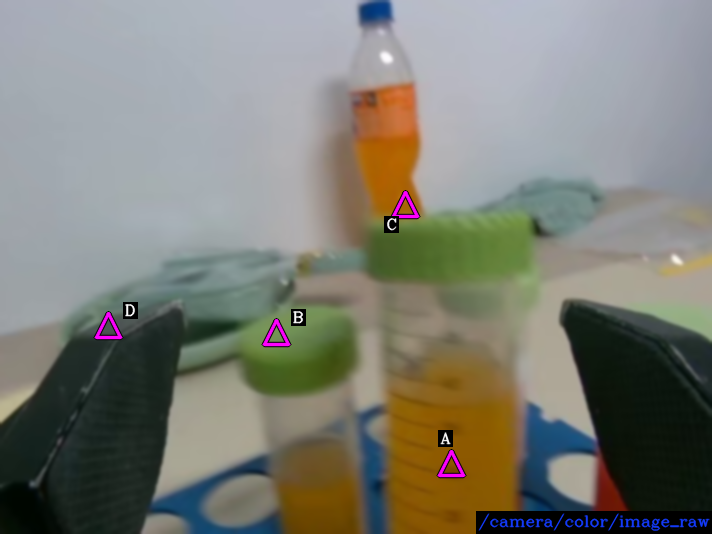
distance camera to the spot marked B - 15.2 centimeters
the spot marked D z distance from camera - 7.7 centimeters
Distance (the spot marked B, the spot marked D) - 7.6 centimeters
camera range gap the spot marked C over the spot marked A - 41.9 centimeters
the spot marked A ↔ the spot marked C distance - 43.2 centimeters
